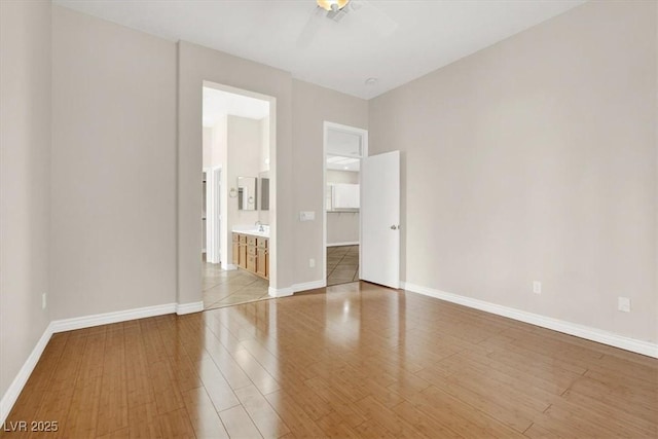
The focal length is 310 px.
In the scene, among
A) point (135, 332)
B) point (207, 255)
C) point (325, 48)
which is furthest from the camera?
point (207, 255)

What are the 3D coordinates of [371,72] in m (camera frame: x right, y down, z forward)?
(0.59, -2.05, 4.28)

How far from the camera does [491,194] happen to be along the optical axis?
362cm

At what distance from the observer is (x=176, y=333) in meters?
2.93

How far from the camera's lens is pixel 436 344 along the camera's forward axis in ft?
8.94

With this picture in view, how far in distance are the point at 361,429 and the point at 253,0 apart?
11.4ft

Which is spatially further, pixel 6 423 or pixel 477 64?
pixel 477 64

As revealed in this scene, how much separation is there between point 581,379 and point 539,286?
1199 millimetres

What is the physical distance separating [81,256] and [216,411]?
230 cm

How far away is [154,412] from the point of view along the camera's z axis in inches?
69.6

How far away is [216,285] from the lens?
4840mm

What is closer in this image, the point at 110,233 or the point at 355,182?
the point at 110,233

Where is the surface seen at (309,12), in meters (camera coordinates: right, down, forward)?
(-0.19, -2.04, 3.03)

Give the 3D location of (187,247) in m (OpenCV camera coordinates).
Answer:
(-1.62, 0.32, 3.52)

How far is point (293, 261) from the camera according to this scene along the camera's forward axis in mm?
4496

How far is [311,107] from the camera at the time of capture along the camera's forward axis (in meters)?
4.63

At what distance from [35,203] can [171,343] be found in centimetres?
156

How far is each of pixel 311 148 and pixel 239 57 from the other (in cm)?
151

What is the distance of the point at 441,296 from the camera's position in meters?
4.15

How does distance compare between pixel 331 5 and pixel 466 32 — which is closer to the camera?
pixel 331 5

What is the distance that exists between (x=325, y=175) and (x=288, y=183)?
73 centimetres

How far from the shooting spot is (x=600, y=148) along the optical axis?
276cm

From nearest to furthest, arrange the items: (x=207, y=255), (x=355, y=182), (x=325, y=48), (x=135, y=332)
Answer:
(x=135, y=332) < (x=325, y=48) < (x=207, y=255) < (x=355, y=182)
